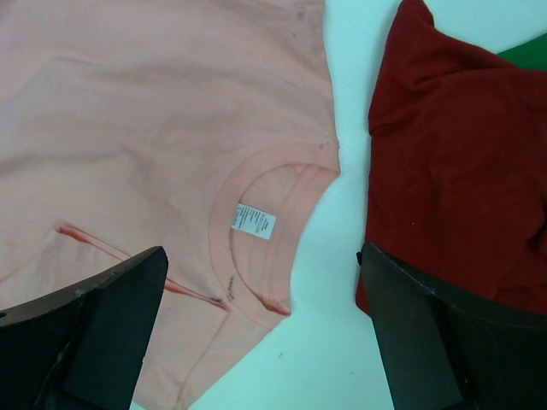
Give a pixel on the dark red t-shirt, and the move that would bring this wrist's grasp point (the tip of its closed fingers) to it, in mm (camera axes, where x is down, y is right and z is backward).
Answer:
(461, 171), offset (-51, 167, -142)

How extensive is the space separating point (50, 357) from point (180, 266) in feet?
0.822

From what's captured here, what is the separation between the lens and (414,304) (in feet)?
0.305

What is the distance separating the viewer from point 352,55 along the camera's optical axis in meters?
0.293

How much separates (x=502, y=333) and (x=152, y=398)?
379 mm

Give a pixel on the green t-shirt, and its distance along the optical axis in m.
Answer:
(523, 51), 0.298 m

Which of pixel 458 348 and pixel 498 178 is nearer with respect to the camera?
pixel 458 348

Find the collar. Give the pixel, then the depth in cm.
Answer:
[220, 248], 31.9 cm

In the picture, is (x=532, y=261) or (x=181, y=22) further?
(x=532, y=261)

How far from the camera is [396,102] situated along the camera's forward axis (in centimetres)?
28.2

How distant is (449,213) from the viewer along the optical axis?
0.301 meters

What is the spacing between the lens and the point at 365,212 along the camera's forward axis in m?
0.326

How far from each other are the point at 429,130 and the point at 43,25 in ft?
1.057

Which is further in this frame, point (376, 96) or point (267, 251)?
point (267, 251)

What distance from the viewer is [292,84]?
29.1 centimetres

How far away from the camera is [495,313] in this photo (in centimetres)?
7.3

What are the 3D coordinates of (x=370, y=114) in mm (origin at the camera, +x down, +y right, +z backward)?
(-82, 84, -296)

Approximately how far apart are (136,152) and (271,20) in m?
0.159

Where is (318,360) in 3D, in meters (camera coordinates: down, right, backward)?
(0.163, 0.046, -0.358)

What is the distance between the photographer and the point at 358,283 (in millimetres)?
335
